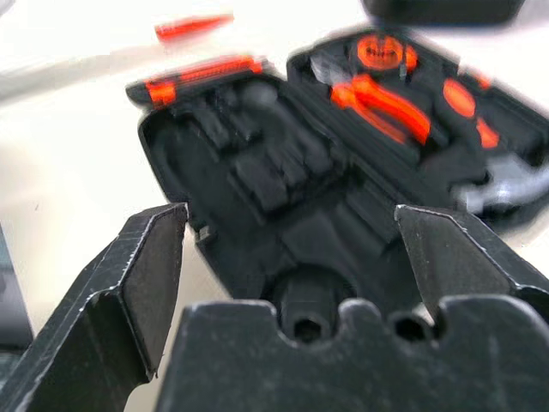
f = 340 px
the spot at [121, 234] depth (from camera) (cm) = 7.1
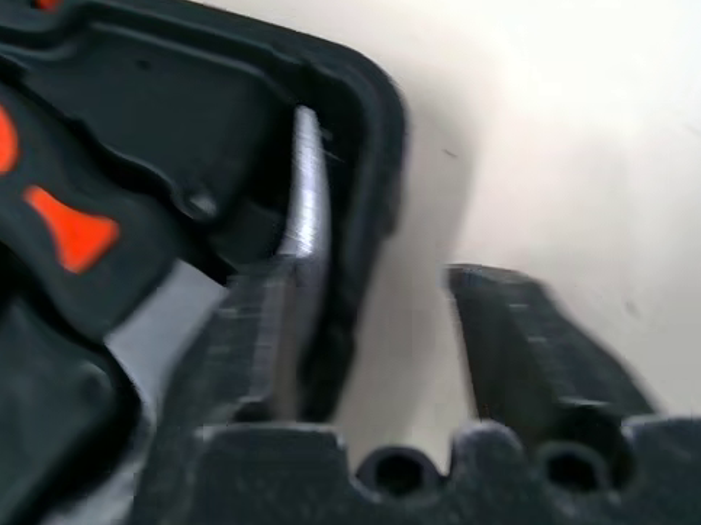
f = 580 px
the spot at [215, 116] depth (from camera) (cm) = 13.3
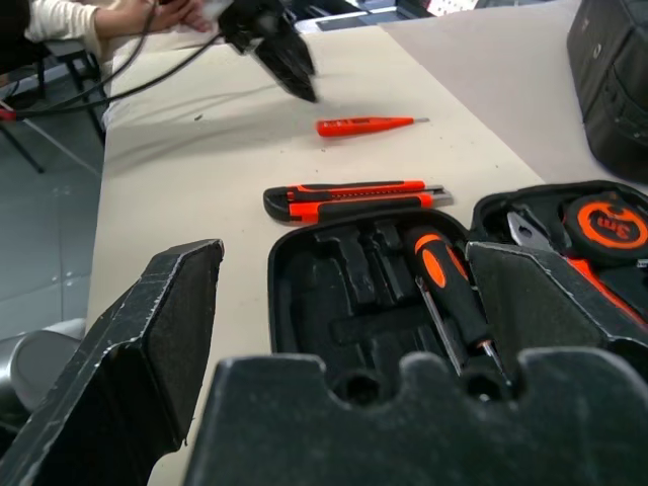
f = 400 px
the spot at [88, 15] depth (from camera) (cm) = 86.9
